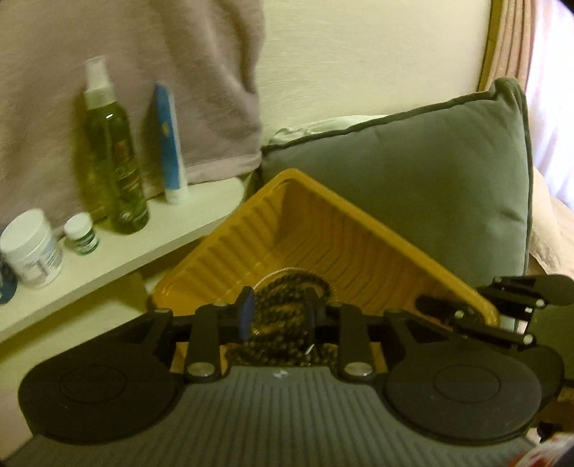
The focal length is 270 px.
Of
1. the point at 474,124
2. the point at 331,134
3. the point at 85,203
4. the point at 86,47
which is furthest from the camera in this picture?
the point at 331,134

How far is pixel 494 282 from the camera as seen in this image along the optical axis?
0.575ft

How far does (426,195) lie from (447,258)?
7.5 centimetres

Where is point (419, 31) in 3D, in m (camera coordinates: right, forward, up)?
(0.407, 0.544, 0.574)

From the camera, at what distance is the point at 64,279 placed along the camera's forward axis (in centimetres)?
20.2

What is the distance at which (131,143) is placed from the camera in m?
0.220

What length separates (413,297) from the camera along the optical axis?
0.723 feet

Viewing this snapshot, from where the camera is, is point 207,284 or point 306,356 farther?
point 207,284

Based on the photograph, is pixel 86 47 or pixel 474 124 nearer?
pixel 86 47

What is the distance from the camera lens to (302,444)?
37mm

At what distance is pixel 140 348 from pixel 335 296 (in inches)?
9.24

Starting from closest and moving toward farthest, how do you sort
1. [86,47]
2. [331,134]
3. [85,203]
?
[86,47]
[85,203]
[331,134]

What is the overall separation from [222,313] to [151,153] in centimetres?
24.3

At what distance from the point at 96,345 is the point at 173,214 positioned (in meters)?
0.242

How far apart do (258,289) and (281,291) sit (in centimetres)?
3.0

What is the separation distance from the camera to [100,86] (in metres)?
0.171

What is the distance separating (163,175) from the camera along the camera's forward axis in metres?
0.281

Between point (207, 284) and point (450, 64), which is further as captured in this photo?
point (450, 64)

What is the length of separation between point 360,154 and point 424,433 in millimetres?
301

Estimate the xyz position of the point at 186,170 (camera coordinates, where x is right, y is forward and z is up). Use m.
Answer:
(-0.119, 0.320, 0.073)

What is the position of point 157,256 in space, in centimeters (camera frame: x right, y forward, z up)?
(-12.6, 25.4, -2.8)

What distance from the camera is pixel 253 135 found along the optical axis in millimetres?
363

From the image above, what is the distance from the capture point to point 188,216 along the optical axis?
289 millimetres
